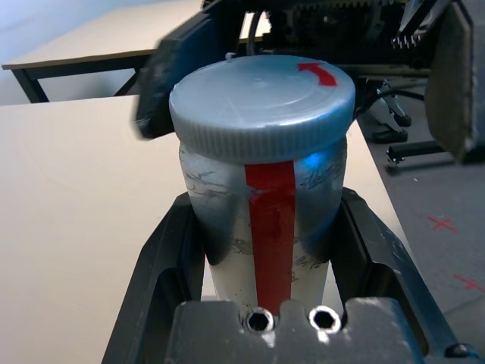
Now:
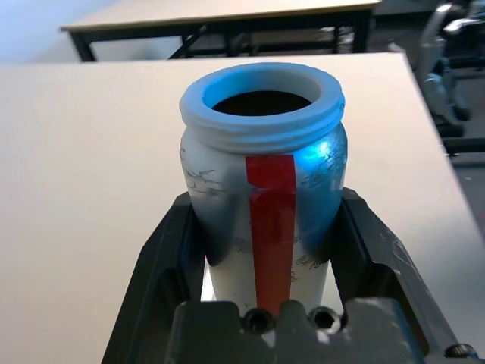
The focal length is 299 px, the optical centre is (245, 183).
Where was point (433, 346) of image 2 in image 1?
on the gripper
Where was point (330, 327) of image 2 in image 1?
on the gripper
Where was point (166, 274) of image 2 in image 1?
on the gripper
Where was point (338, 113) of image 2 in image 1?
moved
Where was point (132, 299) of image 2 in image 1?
on the gripper
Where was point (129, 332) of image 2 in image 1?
on the gripper
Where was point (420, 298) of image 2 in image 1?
on the gripper
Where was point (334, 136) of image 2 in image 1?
moved
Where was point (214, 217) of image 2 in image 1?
on the gripper
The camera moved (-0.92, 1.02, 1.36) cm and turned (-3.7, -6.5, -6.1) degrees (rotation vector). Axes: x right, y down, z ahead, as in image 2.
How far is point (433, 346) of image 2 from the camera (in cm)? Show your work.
In image 1: it moves with the camera, so can't triangulate
Estimated depth ≈ 5.9 cm
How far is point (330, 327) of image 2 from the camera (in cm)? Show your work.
In image 1: it moves with the camera, so can't triangulate
Estimated depth ≈ 6.3 cm
